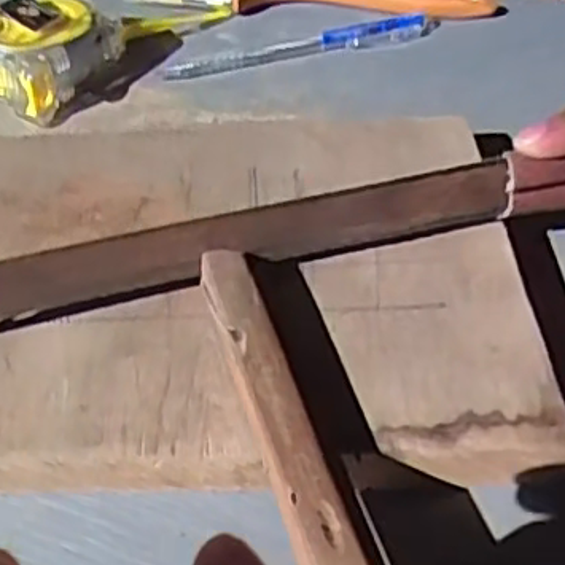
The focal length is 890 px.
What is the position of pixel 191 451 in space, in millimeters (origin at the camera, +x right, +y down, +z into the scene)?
(-26, 48, 250)

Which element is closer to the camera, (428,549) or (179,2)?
(428,549)

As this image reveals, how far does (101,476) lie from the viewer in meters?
0.253

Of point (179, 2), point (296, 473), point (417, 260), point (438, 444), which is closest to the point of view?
point (296, 473)

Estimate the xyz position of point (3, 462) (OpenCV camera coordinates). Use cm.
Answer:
(-8.0, 5.2, 24.9)

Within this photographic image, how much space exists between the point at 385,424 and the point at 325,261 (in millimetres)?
68

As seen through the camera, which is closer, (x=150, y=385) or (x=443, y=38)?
(x=150, y=385)

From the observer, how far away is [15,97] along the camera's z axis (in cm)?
39.8

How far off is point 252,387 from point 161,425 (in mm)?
31

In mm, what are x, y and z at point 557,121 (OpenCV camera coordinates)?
(86, -50, 289)

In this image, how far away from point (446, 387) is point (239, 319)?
0.209 feet

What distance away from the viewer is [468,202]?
0.304m

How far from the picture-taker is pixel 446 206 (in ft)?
0.993

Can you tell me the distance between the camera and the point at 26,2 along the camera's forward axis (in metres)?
0.412

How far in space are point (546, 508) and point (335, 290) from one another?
0.301 feet

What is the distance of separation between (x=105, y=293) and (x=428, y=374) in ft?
0.339

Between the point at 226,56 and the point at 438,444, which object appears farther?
the point at 226,56

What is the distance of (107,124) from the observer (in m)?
0.407

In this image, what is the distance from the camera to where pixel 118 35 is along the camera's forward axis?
0.421 metres

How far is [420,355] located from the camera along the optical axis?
27.3 cm

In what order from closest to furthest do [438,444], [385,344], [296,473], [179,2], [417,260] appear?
[296,473] < [438,444] < [385,344] < [417,260] < [179,2]

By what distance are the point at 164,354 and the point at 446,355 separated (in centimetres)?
8.6

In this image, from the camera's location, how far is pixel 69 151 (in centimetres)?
34.7
